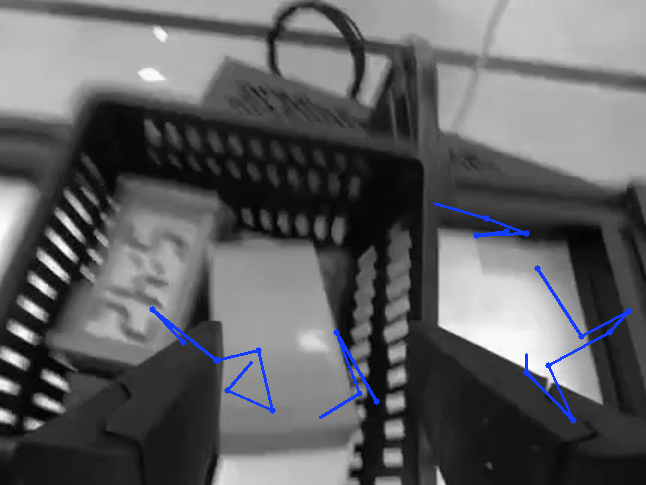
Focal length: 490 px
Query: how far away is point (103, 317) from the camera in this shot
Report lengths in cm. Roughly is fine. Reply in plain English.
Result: Approximately 14 cm.
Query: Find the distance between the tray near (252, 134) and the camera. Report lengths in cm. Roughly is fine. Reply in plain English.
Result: 17 cm or so.
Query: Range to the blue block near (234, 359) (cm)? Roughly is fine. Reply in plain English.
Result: 14 cm.
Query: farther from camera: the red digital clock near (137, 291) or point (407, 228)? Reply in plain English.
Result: The farther one is point (407, 228).
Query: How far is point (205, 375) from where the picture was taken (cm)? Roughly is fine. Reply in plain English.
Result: Its depth is about 9 cm.
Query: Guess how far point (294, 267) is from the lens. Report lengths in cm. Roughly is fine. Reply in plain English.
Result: 16 cm, roughly.
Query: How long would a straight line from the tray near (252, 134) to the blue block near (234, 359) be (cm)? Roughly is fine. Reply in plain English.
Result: It comes to 8 cm.
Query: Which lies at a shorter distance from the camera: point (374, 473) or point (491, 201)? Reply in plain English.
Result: Looks like point (374, 473).
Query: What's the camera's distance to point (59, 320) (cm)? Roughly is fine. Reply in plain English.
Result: Somewhere near 13 cm.
